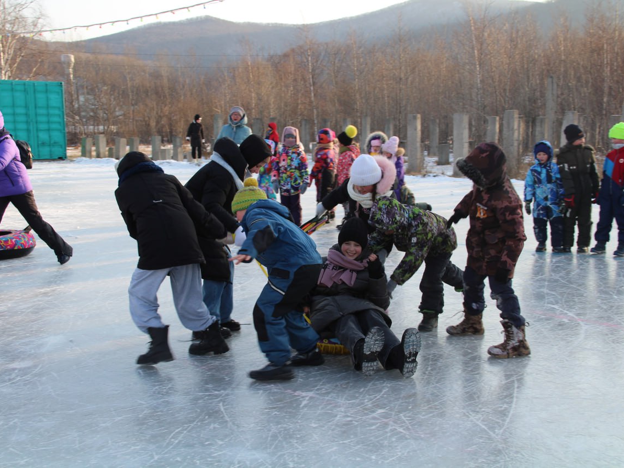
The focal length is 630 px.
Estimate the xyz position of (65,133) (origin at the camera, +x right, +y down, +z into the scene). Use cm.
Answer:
(-856, -348, 2184)

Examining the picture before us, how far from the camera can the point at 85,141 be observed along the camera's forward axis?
24.7 meters

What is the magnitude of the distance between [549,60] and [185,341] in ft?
94.5

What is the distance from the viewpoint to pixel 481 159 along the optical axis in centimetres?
398

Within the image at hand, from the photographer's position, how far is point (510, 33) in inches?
1240

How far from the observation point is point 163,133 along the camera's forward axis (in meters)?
39.2

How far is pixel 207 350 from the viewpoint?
417 cm

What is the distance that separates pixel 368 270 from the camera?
13.4ft

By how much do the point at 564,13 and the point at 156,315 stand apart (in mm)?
31715

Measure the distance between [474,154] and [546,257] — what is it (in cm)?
357

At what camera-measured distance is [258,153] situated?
447 cm

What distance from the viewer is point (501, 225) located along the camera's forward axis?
3985mm

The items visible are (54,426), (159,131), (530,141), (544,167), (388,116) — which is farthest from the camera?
(159,131)

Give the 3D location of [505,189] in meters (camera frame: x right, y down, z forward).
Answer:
(1.23, -0.28, 4.02)

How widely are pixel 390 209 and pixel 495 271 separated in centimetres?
77

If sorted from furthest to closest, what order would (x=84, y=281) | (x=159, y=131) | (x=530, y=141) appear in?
(x=159, y=131)
(x=530, y=141)
(x=84, y=281)

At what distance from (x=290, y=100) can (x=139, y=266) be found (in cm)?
3338

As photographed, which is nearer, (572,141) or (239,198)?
(239,198)

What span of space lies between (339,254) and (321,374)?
80 cm

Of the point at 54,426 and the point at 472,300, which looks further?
the point at 472,300

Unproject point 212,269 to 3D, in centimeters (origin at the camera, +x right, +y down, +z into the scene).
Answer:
(-67, 24, 424)

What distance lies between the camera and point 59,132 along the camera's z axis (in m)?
21.8

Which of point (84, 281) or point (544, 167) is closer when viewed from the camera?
point (84, 281)
